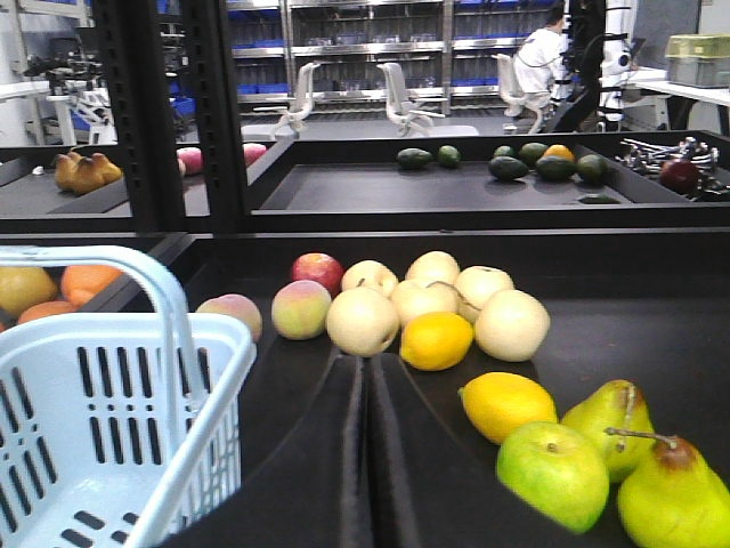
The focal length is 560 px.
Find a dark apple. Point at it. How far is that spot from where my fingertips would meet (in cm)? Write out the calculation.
Where the fingertips would meet: at (363, 397), depth ≈ 12.0 cm
Dark apple: at (317, 267), depth ≈ 77.0 cm
Ahead = object depth - fingertip depth = 77.0 - 12.0 = 65.0 cm
Right of the fingertips ≈ -6.1 cm
Down from the fingertips ≈ -1.5 cm
Total distance = √(ahead² + right² + down²) = √(65.0² + (-6.1)² + (-1.5)²) = 65.3 cm
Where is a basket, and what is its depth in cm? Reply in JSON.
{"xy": [120, 450], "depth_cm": 48.1}
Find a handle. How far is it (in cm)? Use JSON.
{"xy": [157, 282], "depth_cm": 30.4}
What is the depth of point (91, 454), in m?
0.478
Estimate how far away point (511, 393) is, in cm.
49.6
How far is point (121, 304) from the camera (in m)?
0.671
